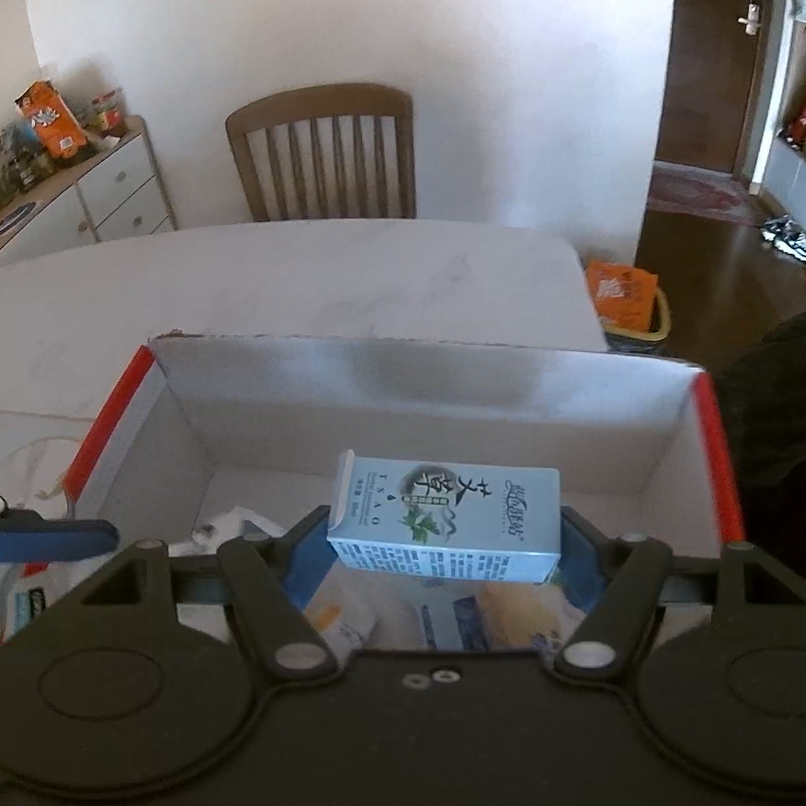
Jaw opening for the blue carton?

about 3.2 cm

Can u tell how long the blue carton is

about 6.2 cm

